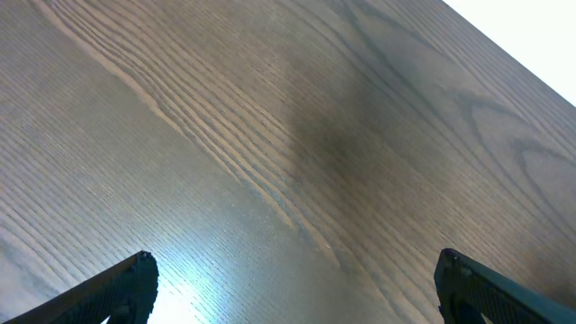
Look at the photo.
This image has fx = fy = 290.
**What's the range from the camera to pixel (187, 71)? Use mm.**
Around 330 mm.

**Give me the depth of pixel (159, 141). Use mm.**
The camera is 313 mm from pixel (159, 141).

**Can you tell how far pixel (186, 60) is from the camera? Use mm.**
333 mm or so.

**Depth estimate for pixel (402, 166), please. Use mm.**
Around 337 mm.

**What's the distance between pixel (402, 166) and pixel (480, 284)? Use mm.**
My estimate is 279 mm.

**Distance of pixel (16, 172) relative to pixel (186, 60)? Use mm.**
Looks like 206 mm.

